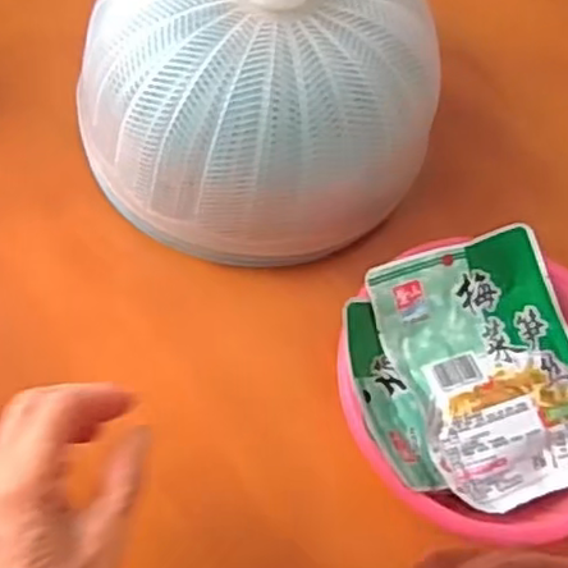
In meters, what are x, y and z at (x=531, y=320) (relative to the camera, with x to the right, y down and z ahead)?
(0.148, 0.020, 0.512)

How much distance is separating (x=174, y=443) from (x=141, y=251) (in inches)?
5.02

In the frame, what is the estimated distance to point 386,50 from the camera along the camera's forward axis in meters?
0.474

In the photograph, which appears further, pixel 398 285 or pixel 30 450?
pixel 398 285

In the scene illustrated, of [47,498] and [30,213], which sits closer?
[47,498]

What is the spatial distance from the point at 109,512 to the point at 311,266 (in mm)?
241

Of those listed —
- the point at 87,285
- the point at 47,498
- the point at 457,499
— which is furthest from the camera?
the point at 87,285

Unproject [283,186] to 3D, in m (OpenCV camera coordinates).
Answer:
(-0.001, -0.058, 0.474)

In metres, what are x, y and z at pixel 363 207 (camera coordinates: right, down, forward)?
(0.050, -0.049, 0.517)

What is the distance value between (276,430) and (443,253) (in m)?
0.146

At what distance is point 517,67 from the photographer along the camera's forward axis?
0.627 meters

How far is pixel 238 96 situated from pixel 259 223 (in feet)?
0.269

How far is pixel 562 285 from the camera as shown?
514 mm

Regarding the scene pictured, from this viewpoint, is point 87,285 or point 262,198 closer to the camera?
point 262,198

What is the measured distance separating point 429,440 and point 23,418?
0.231 metres

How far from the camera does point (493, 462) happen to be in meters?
0.480

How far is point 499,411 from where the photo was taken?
1.590 feet

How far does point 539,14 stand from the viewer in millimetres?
654

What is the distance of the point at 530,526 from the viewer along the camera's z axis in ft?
1.514

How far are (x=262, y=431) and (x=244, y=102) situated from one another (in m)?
0.198

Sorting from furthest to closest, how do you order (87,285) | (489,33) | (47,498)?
(489,33), (87,285), (47,498)

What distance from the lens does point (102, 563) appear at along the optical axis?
343mm

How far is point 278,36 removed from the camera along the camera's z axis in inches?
18.02
